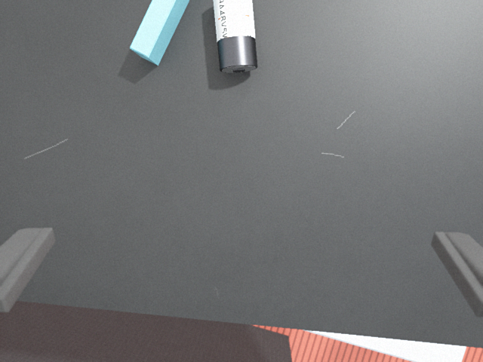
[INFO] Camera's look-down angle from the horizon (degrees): 85°
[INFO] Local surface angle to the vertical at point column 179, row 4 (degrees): 0°
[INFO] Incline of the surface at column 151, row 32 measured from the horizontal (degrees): 0°
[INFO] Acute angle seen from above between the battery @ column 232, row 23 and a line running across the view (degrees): 85°
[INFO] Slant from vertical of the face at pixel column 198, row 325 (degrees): 0°
